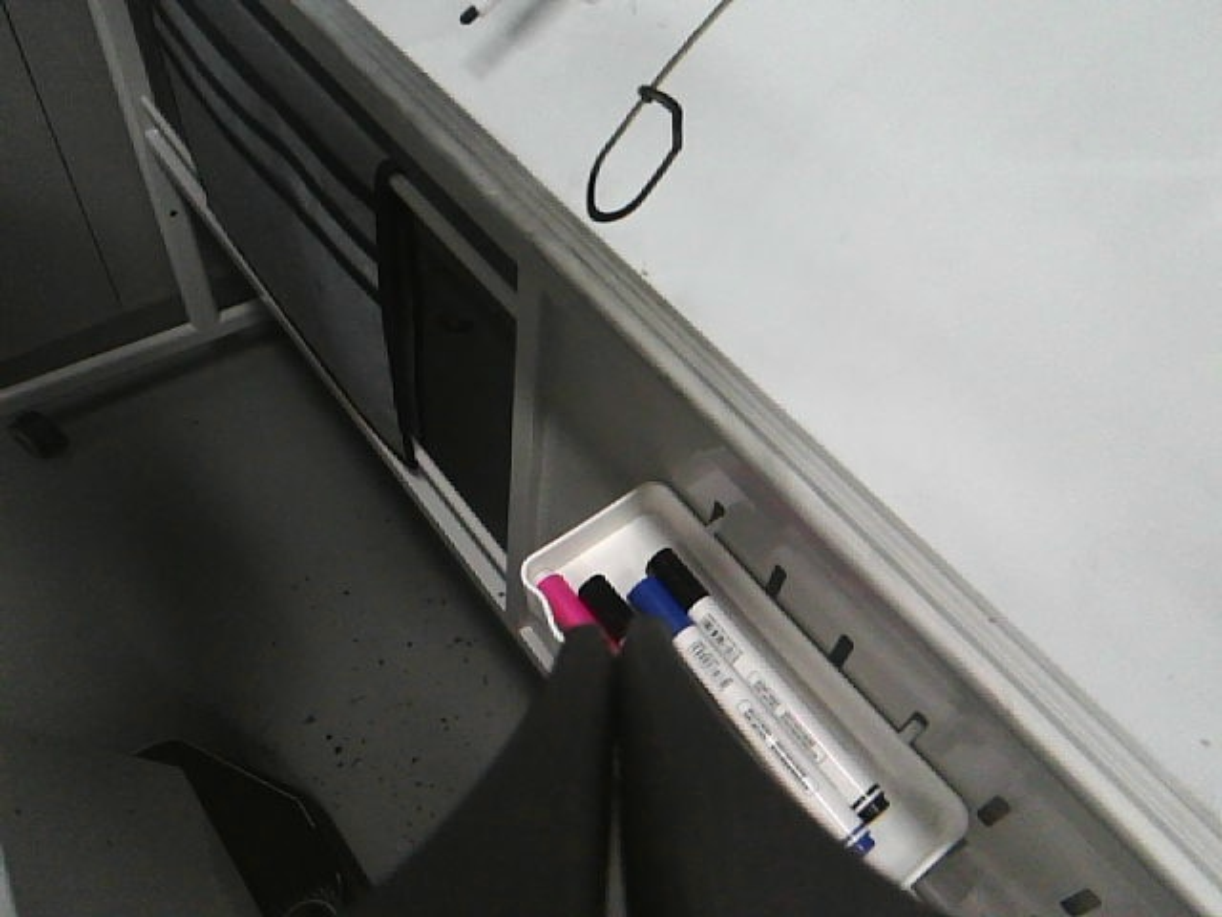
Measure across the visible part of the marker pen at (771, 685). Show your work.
Real size ≈ 14.1 cm
Edges: (657, 553), (880, 812)
Size in pixels = √((880 − 657)² + (812 − 553)²) = 342 px
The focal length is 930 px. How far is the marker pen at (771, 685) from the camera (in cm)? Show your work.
Distance from the camera = focal length × real size ÷ size in pixels = 930 × 14.1 ÷ 342 = 38.3 cm
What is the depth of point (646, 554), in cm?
44.2
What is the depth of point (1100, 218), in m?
0.259
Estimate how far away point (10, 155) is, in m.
1.048
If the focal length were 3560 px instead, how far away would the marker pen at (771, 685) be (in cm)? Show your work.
Distance from the camera = focal length × real size ÷ size in pixels = 3560 × 14.1 ÷ 342 = 146.8 cm
